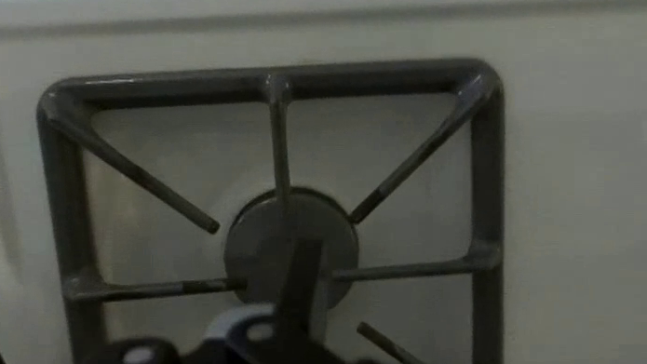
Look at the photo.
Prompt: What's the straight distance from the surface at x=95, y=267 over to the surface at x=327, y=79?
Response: 18.1 cm

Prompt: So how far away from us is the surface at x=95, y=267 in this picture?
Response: 42.6 cm

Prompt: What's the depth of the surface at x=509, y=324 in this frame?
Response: 43.4 cm

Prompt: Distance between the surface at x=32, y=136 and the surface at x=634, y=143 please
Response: 35.4 cm

